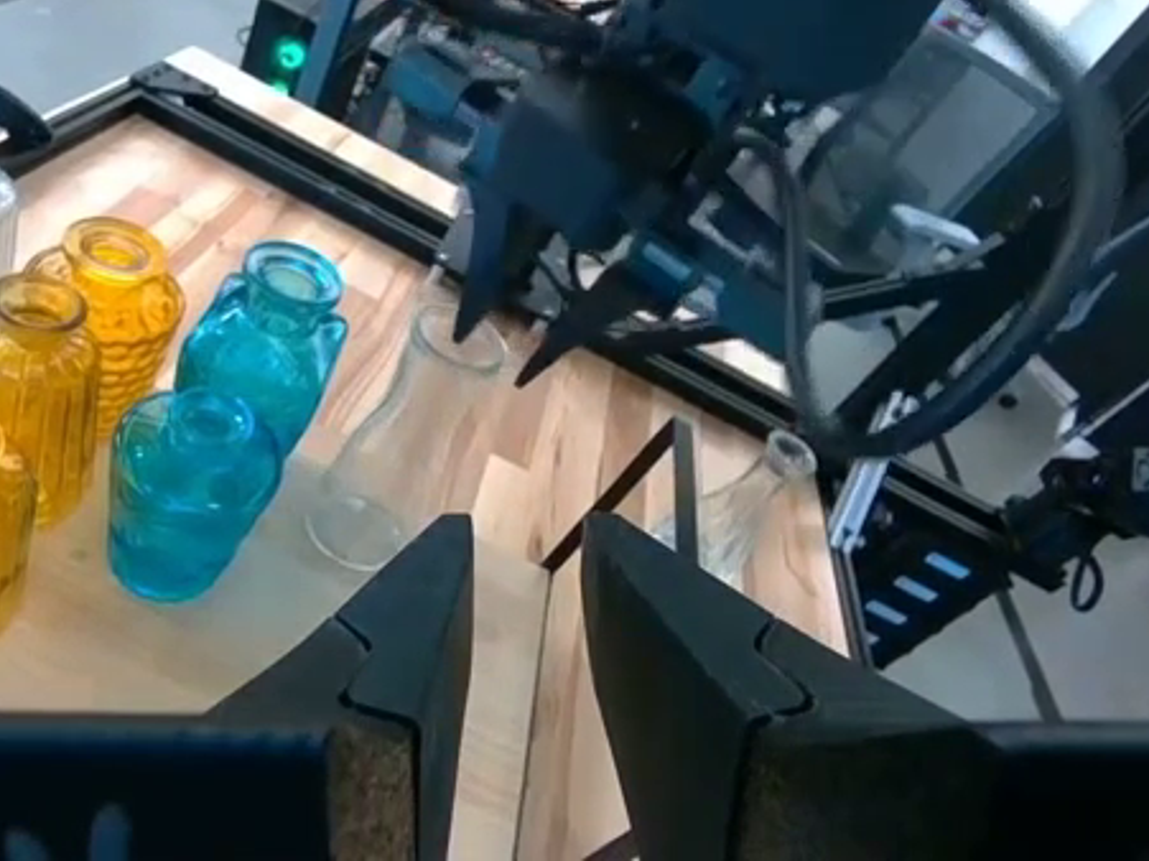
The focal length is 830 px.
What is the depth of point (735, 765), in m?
0.061
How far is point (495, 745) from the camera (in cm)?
39.7
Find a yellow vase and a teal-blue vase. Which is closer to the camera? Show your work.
Yellow vase: pixel (26, 373), depth ≈ 31.6 cm
Teal-blue vase: pixel (263, 347), depth ≈ 36.9 cm
Depths: 31.6 < 36.9
Closer to the camera: yellow vase
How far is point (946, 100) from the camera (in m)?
2.449
